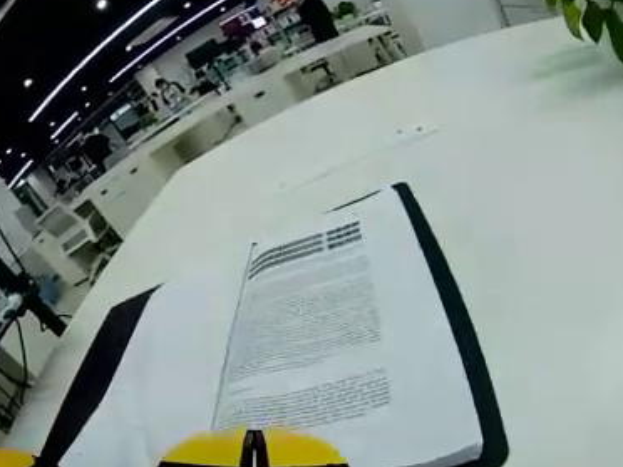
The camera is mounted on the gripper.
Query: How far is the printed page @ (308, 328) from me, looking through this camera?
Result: approximately 10.7 inches
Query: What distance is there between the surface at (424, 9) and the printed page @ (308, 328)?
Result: approximately 106.7 inches
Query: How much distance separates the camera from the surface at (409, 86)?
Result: approximately 27.9 inches
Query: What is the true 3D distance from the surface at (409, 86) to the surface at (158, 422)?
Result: approximately 29.6 inches
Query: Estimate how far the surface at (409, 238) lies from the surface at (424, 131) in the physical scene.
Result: approximately 10.0 inches
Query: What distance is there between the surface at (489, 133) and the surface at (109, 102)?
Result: approximately 240.0 inches
